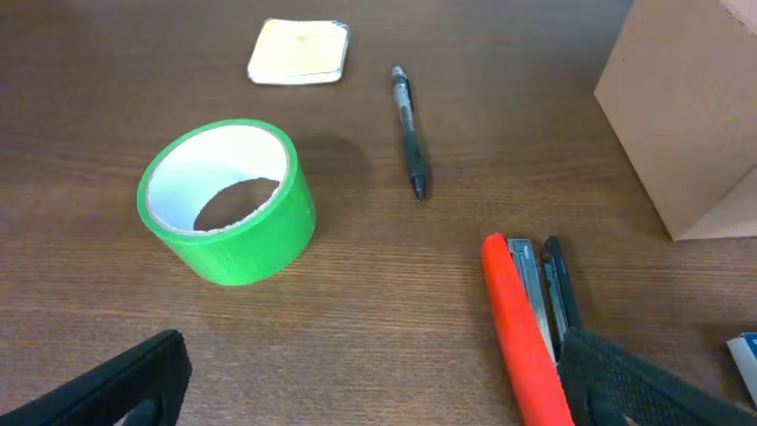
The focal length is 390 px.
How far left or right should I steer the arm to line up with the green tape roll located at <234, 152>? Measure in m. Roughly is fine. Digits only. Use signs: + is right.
-0.09
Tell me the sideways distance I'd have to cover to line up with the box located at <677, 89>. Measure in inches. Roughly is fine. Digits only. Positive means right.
+6
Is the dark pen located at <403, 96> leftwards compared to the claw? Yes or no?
no
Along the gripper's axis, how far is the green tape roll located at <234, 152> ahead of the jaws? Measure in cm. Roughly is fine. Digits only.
17
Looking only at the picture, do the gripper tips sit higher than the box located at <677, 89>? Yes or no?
no
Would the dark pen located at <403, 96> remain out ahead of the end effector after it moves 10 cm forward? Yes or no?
yes
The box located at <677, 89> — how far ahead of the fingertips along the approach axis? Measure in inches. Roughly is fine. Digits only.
6
